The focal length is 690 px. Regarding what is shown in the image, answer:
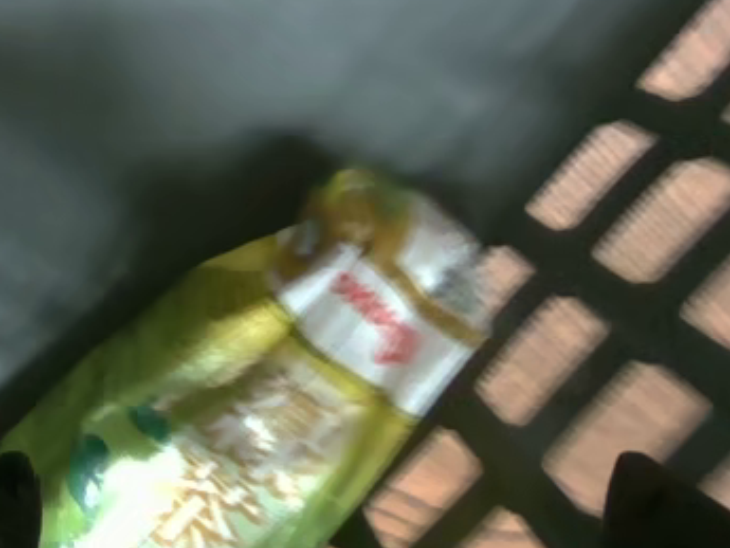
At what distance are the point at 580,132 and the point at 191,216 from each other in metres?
0.090

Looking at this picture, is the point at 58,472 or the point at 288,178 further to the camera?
the point at 288,178

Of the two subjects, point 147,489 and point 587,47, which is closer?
point 147,489

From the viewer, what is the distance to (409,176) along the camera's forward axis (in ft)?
0.537

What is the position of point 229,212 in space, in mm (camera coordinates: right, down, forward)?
(-31, -14, 155)

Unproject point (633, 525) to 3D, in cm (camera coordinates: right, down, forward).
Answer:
(3.1, 2.9, 8.4)

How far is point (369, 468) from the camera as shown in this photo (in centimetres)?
13.4

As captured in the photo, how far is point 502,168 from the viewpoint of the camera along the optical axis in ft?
0.549

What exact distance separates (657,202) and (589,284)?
0.020 meters

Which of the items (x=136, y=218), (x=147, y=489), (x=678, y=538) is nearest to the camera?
(x=678, y=538)

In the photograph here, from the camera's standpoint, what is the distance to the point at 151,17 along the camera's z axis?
134mm

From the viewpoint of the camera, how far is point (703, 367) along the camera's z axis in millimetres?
114

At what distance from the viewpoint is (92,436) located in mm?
127

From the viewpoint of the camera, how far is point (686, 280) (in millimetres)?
123

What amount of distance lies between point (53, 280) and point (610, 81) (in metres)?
0.133

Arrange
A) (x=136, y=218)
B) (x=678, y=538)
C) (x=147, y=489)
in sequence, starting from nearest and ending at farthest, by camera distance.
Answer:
(x=678, y=538) → (x=147, y=489) → (x=136, y=218)

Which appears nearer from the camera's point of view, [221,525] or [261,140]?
[221,525]

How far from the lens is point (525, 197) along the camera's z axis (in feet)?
0.528

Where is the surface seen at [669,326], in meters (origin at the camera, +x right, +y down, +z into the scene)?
(0.052, 0.009, 0.122)

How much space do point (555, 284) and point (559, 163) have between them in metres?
0.032

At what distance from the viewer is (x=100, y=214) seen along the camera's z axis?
0.479ft

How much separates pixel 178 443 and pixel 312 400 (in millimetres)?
26

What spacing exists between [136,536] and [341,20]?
0.367ft
